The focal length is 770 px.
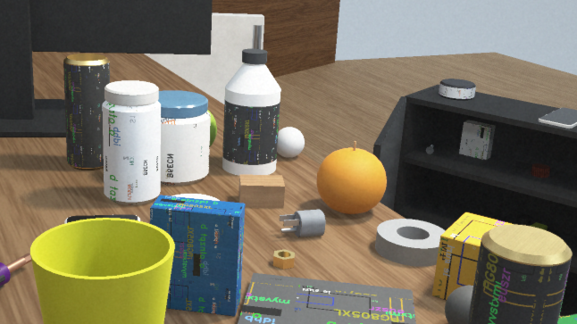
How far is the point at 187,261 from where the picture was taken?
61.6 cm

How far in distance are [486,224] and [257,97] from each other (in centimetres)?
33.0

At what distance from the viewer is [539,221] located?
194.6cm

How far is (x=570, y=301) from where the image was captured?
74.81 inches

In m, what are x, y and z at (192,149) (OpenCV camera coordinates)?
(-0.110, -0.014, 0.886)

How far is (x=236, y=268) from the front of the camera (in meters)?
0.613

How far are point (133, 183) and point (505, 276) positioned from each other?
46.3cm

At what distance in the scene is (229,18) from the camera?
2368 mm

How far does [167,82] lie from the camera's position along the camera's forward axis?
1.376m

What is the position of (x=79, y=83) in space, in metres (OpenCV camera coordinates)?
(-0.241, -0.091, 0.887)

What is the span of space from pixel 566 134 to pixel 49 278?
143.9 cm

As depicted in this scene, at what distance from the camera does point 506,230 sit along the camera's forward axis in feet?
1.612

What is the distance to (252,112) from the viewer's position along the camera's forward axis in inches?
36.10

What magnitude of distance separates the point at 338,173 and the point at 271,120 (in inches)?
5.87

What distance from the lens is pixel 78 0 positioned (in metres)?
1.062

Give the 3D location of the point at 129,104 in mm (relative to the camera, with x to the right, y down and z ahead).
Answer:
(-164, -59, 794)
